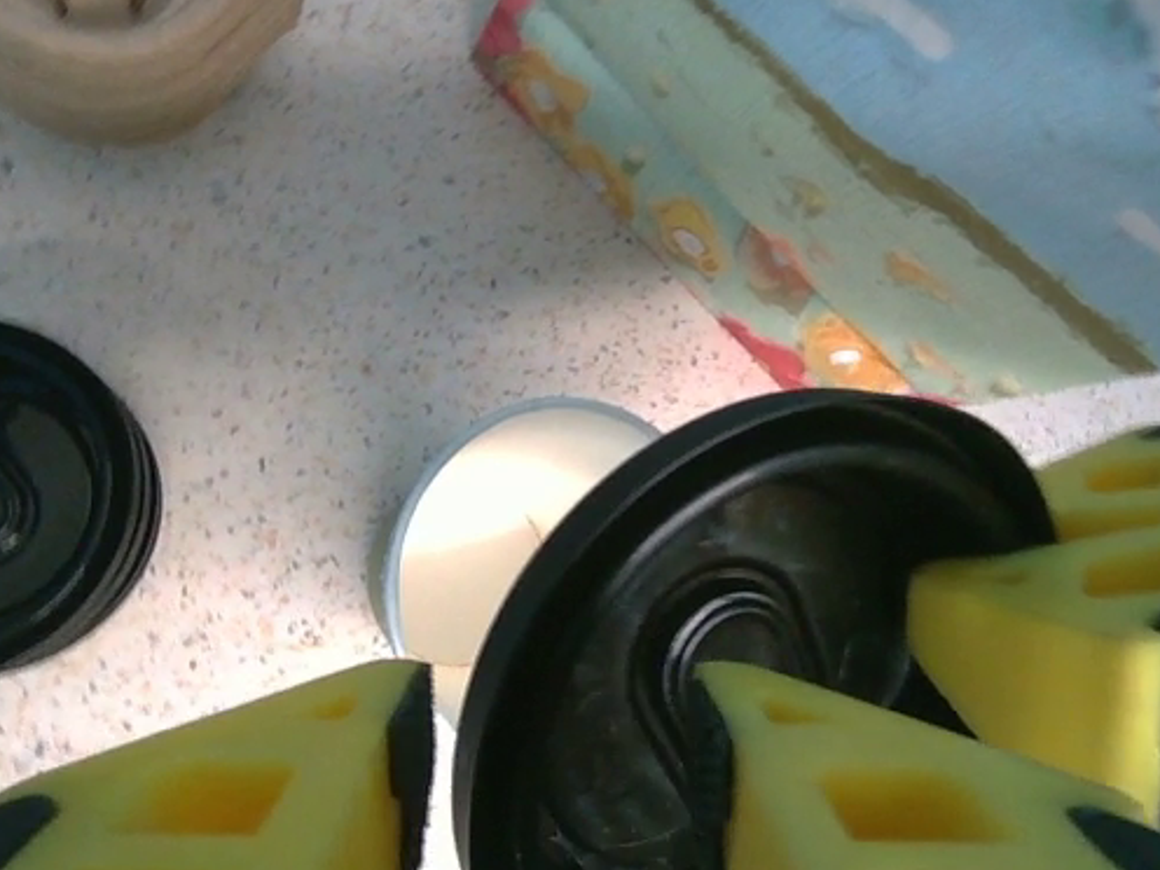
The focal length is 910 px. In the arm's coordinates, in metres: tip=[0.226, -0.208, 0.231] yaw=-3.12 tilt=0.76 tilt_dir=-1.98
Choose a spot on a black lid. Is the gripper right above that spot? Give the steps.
Black lid: pixel (733, 632)
Spot straight below the gripper: (526, 695)
Offset right in the image ≈ 0.034 m
Offset up in the image ≈ 0.005 m
Image right, in the arm's axes = (cos(yaw), sin(yaw)) = (cos(-3.12), sin(-3.12)) = (-1.000, -0.022)
Image up, in the arm's axes = (-sin(yaw), cos(yaw)) = (0.022, -1.000)
Move = offset right × image right + offset up × image up = 0.034 × (-1.000, -0.022) + 0.005 × (0.022, -1.000) = (-0.034, -0.006) m
Goal = tip + move = (0.226, -0.208) + (-0.034, -0.006) = (0.192, -0.214) m
Length of the move = √((-0.034)² + (-0.006)²) = 0.035 m
Lined up (within 0.02 m)? 0.035 ≥ 0.02, so no
